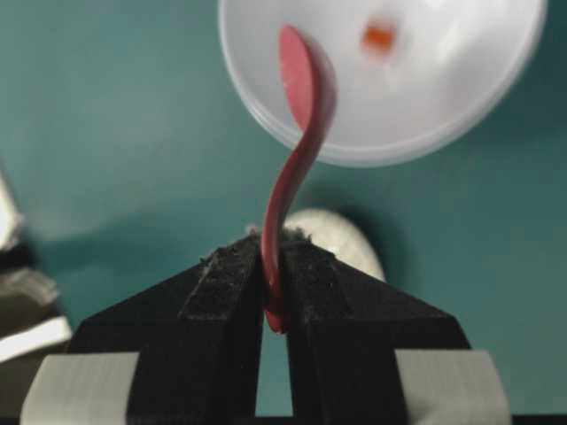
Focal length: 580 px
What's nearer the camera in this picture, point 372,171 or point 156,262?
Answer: That's point 372,171.
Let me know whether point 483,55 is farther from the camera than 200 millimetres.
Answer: Yes
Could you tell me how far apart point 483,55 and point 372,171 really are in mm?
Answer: I get 94 millimetres.
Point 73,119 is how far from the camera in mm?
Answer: Point 73,119 sits about 431 millimetres away.
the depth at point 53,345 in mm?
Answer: Estimated at 471 millimetres.
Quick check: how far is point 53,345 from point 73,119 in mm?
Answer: It's about 185 millimetres.
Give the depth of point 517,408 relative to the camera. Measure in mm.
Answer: Depth: 323 millimetres.
